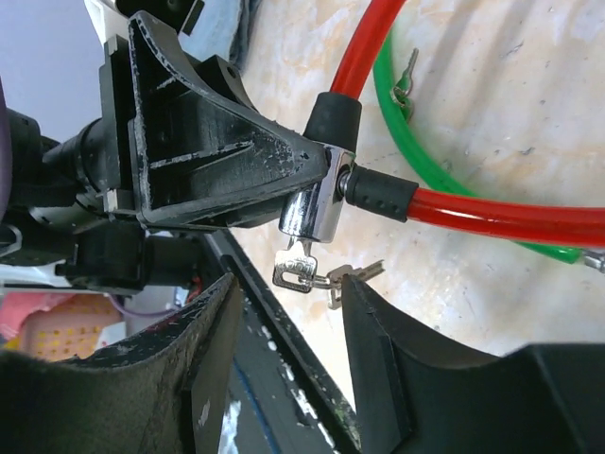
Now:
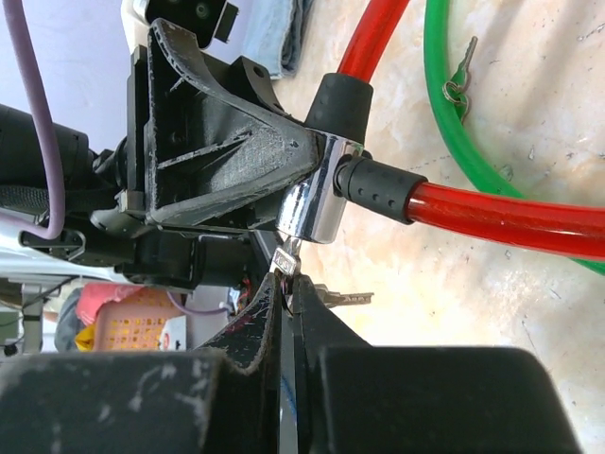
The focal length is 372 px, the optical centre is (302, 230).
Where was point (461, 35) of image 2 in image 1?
[404, 46]
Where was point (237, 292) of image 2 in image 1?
[186, 291]
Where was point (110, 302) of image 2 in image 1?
[37, 312]
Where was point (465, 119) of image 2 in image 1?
[410, 120]
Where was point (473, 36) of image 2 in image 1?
[414, 48]
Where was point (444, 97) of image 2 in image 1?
[392, 101]
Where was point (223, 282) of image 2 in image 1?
[172, 281]
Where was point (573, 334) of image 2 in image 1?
[504, 298]
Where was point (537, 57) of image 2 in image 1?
[468, 69]
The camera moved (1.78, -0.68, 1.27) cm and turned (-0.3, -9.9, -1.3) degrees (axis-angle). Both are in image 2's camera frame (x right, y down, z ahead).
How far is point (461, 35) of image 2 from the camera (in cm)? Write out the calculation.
Match in image 1: (404, 46)
Lens distortion: small
With the camera's turn undone = (404, 46) rotated by (0.3, 9.9, 1.3) degrees = (482, 34)
Disparity in x = 482 - 461 = 21 px
Pixels from centre = 482 - 302 = 180 px
Depth = (focal length × move right - pixels from centre × move ahead) / disparity = (372 × 1.78 - 180 × 1.27) / 21 = (662.16 - 228.6) / 21 = 433.56 / 21 = 20.6 cm
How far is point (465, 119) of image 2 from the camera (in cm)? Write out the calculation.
Match in image 1: (410, 120)
Lens distortion: small
With the camera's turn undone = (410, 120) rotated by (0.3, 9.9, 1.3) degrees = (487, 114)
Disparity in x = 487 - 465 = 22 px
Pixels from centre = 487 - 302 = 185 px
Depth = (focal length × move right - pixels from centre × move ahead) / disparity = (372 × 1.78 - 185 × 1.27) / 22 = (662.16 - 234.95) / 22 = 427.21 / 22 = 19.4 cm
